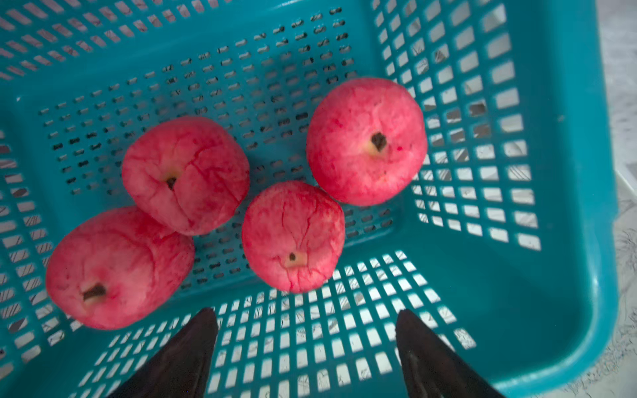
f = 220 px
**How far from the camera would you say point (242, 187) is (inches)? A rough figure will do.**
Looks like 6 in.

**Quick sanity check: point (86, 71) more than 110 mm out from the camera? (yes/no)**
yes

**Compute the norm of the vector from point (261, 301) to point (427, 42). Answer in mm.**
It comes to 194 mm.

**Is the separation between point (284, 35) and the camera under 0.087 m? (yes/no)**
no

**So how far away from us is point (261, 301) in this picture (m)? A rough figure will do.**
That's 0.17 m.

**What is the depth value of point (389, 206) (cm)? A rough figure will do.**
Close to 19 cm.

